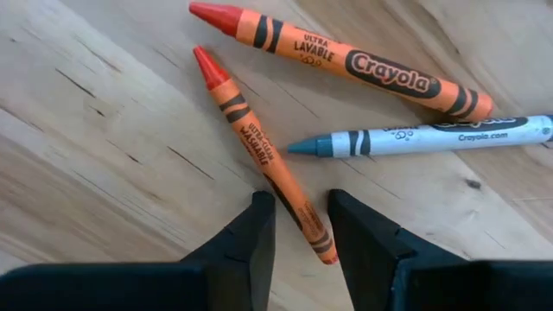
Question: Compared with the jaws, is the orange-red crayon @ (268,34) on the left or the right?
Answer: To grasp the orange-red crayon @ (268,34), the jaws have to slide left.

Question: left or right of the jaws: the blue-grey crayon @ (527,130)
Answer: To reach the blue-grey crayon @ (527,130), the hand has to go right.

